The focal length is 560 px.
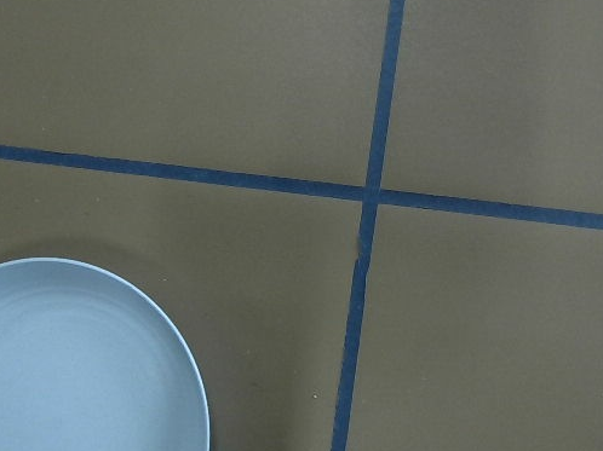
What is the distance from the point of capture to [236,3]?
0.409 meters

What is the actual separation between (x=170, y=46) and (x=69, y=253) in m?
0.167

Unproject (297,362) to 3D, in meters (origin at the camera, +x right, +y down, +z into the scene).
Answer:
(-0.003, 0.095, 0.385)

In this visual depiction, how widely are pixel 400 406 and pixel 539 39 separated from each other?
0.884ft

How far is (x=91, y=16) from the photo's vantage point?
41.8cm

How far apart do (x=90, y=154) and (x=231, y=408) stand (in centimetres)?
21.0

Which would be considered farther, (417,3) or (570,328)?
(417,3)

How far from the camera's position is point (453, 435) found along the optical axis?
1.219 feet

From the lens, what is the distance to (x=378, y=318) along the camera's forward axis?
0.382m

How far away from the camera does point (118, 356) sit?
1.287 ft

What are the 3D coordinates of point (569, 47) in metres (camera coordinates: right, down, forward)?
(0.183, -0.122, 0.385)

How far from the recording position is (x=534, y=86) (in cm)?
38.5

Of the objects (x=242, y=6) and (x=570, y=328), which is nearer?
(x=570, y=328)

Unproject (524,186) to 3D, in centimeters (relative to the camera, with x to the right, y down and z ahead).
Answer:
(15.2, -2.6, 38.0)

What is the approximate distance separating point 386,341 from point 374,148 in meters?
0.134

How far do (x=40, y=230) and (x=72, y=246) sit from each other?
0.088 feet

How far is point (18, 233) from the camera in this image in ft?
1.353

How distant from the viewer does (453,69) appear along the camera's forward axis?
39.1cm

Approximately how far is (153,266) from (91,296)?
47 millimetres

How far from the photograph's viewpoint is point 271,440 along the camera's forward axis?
383mm

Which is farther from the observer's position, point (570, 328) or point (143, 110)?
point (143, 110)
